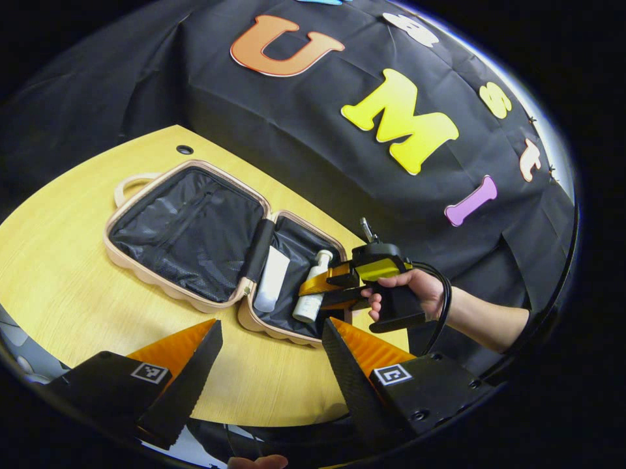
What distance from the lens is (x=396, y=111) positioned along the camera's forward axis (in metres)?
0.48

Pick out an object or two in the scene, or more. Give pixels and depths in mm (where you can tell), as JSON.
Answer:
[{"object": "white pump bottle", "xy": [308, 308], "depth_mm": 346}, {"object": "yellow table", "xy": [58, 280]}, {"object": "beige suitcase", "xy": [123, 251], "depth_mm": 183}, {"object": "white tube", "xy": [272, 279], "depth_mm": 364}]

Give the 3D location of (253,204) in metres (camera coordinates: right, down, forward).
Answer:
(-0.125, -0.074, 0.420)

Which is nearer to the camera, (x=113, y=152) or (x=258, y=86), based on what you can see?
(x=113, y=152)

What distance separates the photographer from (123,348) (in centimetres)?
13.4

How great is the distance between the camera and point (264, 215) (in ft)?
1.37

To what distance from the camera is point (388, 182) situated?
0.64 meters

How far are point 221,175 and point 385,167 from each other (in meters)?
0.49

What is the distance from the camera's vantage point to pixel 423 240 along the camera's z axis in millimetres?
802

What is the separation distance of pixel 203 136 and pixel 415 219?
2.693 ft

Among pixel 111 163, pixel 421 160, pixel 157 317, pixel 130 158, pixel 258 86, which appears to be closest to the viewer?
pixel 157 317

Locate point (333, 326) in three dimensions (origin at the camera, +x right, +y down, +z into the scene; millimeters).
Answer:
(17, 73, 132)

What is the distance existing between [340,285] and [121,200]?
0.41 m

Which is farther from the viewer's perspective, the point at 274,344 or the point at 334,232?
the point at 334,232

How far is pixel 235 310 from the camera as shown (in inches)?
11.79

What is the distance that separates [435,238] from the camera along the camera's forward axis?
0.79 meters

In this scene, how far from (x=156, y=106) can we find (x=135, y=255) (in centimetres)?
64.0

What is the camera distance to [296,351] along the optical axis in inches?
12.88
